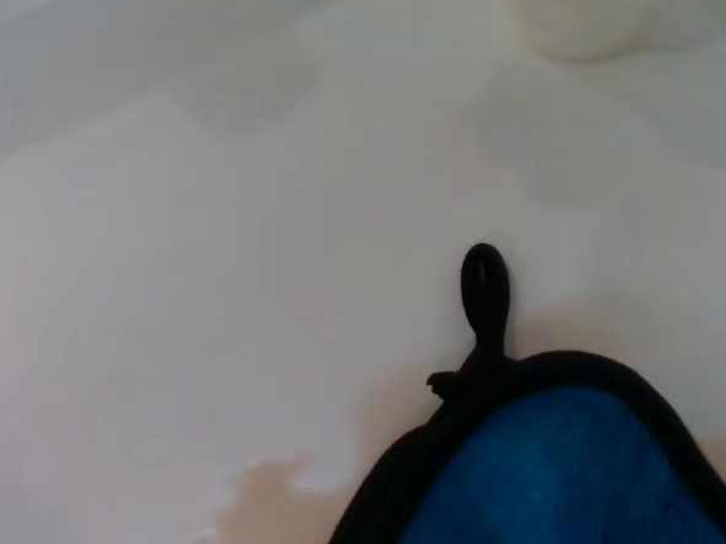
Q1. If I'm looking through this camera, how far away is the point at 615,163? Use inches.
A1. 8.8

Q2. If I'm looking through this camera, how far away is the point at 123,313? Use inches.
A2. 9.1

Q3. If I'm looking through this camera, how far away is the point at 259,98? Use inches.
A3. 10.1

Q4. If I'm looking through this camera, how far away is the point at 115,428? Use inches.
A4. 8.5

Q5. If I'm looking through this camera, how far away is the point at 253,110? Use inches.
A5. 10.0

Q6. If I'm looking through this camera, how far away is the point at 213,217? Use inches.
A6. 9.4

